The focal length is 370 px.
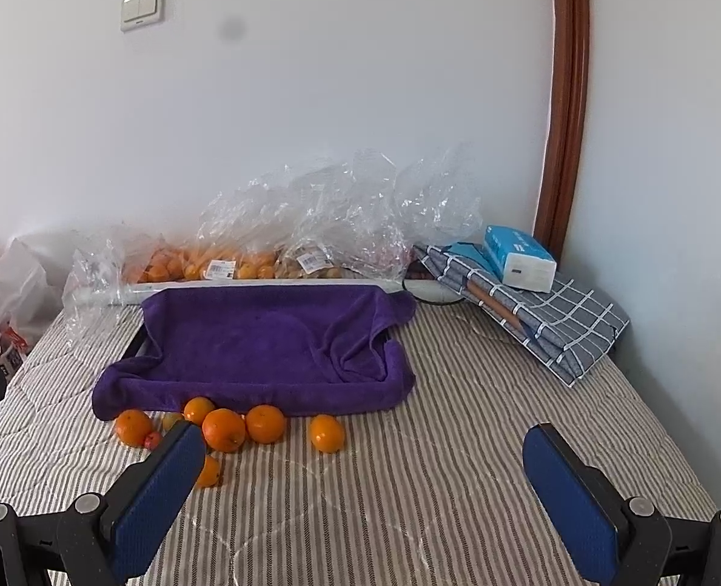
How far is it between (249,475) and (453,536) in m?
0.189

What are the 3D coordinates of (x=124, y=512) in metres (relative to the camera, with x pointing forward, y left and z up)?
(0.060, 0.053, -0.048)

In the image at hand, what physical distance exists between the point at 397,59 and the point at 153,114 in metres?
0.446

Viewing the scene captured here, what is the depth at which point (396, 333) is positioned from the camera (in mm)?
501

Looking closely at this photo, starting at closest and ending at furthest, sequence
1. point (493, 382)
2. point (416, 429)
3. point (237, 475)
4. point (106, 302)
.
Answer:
point (237, 475), point (416, 429), point (493, 382), point (106, 302)

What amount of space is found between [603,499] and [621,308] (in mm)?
612

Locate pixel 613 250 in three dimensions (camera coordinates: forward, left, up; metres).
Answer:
(0.550, -0.448, 0.083)

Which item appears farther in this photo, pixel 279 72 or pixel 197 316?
pixel 279 72

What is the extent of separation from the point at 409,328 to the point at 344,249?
0.166 meters

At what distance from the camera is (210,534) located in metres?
0.244

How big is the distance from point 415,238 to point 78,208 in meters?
0.673

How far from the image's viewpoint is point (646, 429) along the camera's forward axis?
0.335m

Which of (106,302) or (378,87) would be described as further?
(378,87)

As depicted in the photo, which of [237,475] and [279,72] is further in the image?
[279,72]

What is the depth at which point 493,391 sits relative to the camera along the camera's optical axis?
40.4cm

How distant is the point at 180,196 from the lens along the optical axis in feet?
2.056

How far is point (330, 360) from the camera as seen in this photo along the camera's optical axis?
43.5 cm

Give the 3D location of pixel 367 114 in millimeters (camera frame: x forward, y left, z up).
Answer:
(606, -12, 315)

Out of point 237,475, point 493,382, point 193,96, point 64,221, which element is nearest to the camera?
point 237,475

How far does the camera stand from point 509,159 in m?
0.671

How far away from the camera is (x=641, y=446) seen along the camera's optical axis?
31.4 centimetres

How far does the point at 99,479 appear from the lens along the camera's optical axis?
0.267 meters

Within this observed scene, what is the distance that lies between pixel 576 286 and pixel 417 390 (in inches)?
14.61
